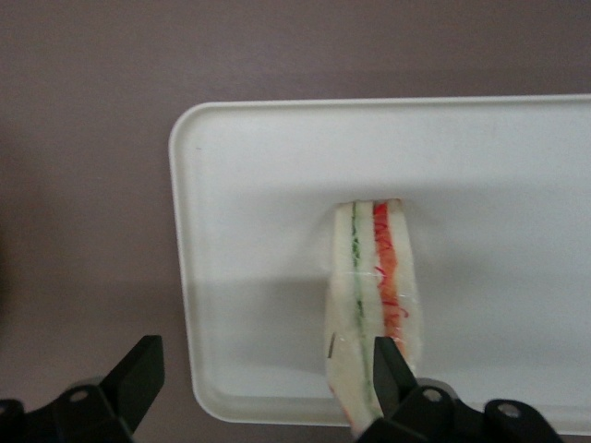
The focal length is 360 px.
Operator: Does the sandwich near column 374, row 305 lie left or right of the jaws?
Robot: right
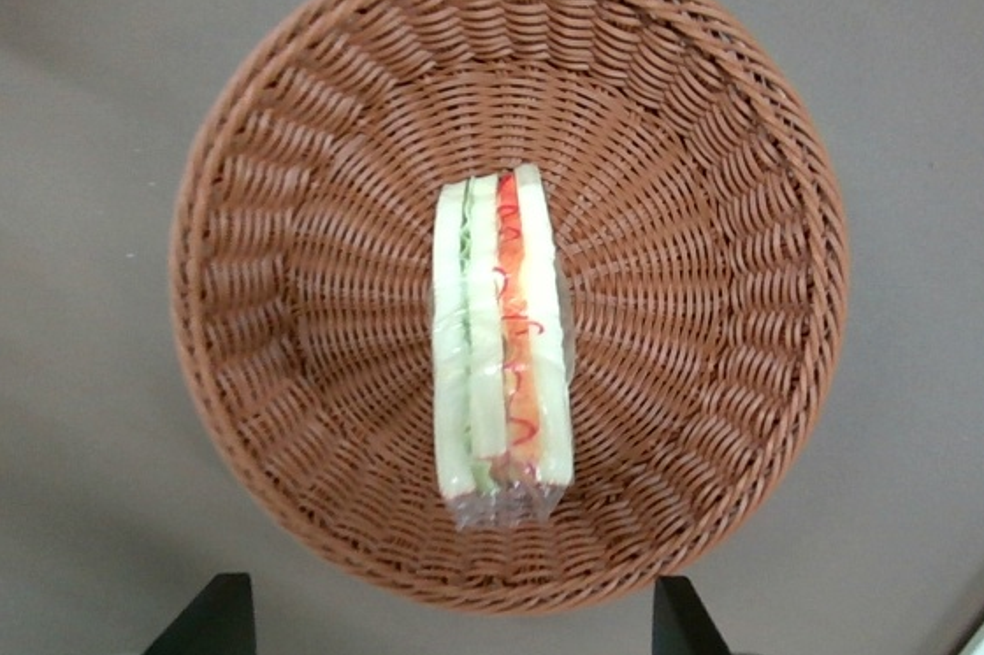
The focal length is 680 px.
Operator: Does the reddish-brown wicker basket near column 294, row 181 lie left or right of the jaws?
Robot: left
